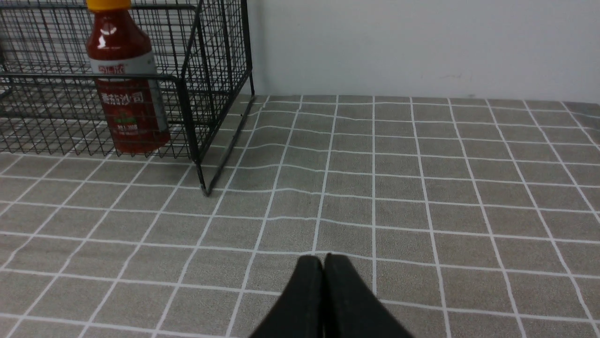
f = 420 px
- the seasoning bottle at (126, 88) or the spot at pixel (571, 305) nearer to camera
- the spot at pixel (571, 305)
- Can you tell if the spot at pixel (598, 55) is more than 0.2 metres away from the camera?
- yes
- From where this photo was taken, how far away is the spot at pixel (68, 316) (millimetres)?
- about 296 millimetres
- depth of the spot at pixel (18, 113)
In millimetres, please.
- about 524 millimetres
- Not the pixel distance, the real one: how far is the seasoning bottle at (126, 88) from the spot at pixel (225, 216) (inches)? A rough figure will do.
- about 6 inches
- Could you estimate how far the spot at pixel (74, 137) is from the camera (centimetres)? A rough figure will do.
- about 49 centimetres
